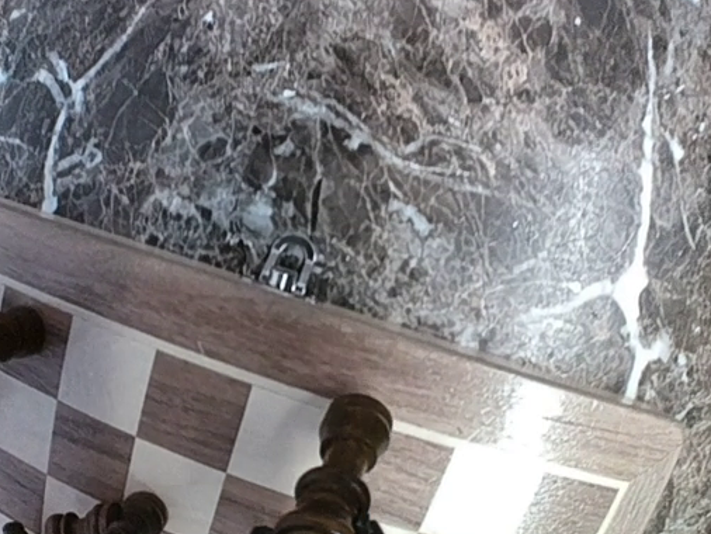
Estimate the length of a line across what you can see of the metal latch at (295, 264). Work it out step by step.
Actual size ≈ 1.5 cm
Endpoints: (269, 255), (314, 271)
Size in pixels = sqrt((314 - 269)^2 + (271 - 255)^2) = 48 px
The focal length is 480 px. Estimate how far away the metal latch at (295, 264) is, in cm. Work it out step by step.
Distance from the camera = focal length * actual size / size in pixels = 480 * 1.5 / 48 = 15.0 cm
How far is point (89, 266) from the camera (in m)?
0.138
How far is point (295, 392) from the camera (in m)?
0.133
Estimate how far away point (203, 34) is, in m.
0.156
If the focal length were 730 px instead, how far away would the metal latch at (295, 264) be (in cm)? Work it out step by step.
Distance from the camera = focal length * actual size / size in pixels = 730 * 1.5 / 48 = 22.8 cm
